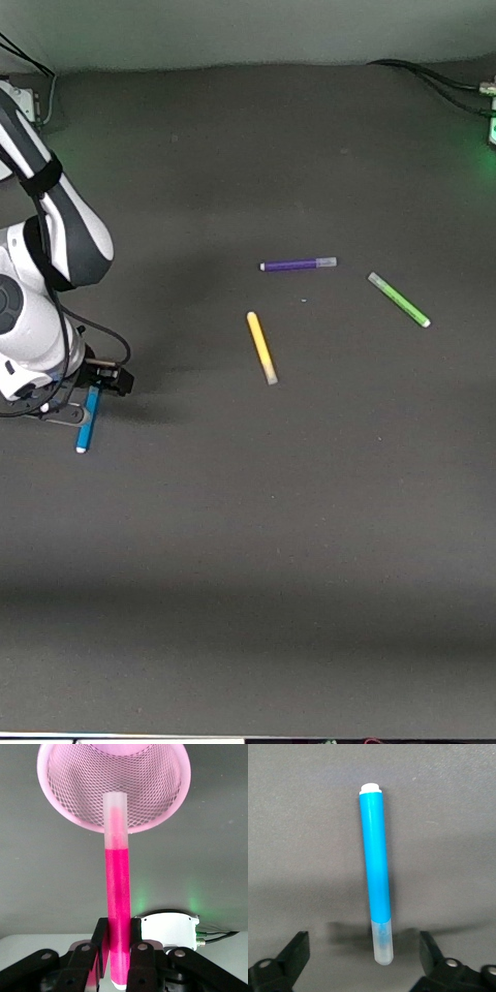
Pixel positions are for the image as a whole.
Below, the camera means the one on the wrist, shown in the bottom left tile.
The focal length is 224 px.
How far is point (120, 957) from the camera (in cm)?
14.7
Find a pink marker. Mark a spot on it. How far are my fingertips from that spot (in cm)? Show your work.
Where the fingertips would meet: pixel (120, 940), depth: about 16.4 cm
Pink marker: pixel (118, 888), depth: about 14.3 cm
Ahead = object depth - fingertip depth = 14.3 - 16.4 = -2.1 cm
Right of the fingertips: about 0.0 cm
Down from the fingertips: about -4.2 cm
Distance = sqrt(ahead^2 + right^2 + down^2) = sqrt((-2.1)^2 + 0.0^2 + (-4.2)^2) = 4.7 cm
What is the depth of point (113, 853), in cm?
14.0
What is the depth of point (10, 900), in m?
0.543
